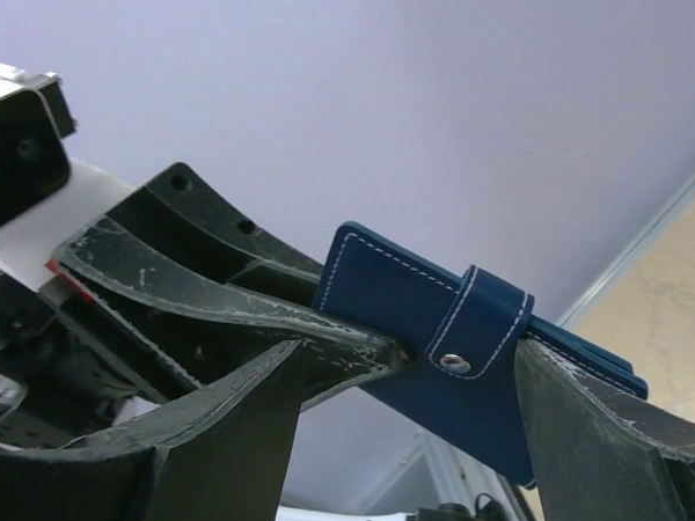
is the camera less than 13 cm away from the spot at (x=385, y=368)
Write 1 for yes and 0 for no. 0
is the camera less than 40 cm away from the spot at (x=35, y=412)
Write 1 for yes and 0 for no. 1
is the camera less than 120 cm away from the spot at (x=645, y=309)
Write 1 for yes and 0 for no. 1
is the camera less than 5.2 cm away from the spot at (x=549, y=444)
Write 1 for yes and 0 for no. 0
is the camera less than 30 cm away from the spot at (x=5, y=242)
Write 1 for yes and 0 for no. 1
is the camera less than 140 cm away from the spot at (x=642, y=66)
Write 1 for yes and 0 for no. 1
